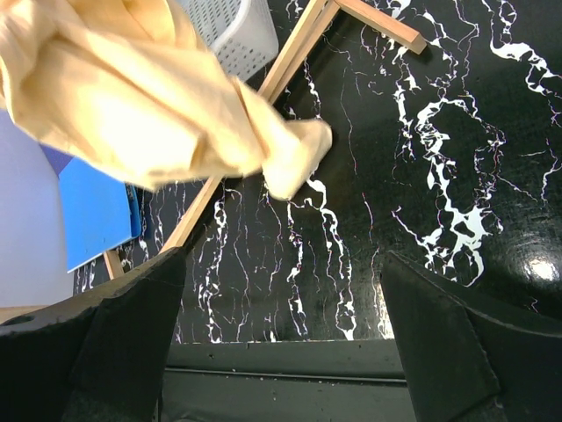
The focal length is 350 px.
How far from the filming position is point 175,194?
0.594 m

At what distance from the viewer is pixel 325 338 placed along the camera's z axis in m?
0.374

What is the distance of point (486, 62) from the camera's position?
307 mm

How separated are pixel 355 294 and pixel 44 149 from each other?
874 mm

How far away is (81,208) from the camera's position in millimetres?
774

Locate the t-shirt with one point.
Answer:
(132, 97)

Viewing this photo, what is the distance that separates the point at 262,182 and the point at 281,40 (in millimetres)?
203

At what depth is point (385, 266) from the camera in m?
0.145

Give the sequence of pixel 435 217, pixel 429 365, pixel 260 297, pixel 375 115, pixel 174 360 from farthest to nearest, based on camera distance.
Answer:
pixel 174 360 > pixel 260 297 > pixel 375 115 > pixel 435 217 > pixel 429 365

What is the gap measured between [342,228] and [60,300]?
0.757m

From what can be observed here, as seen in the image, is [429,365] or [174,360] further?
[174,360]

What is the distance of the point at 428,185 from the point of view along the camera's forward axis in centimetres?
32.5

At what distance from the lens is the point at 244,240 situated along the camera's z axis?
0.472m

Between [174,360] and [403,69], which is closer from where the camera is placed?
[403,69]

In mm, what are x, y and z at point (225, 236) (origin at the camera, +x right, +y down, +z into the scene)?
(-86, 31, 498)

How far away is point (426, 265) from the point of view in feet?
1.040

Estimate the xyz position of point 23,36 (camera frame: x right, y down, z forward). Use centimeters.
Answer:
(-14.1, -9.6, 18.3)

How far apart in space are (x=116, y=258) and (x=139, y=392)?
2.137 feet
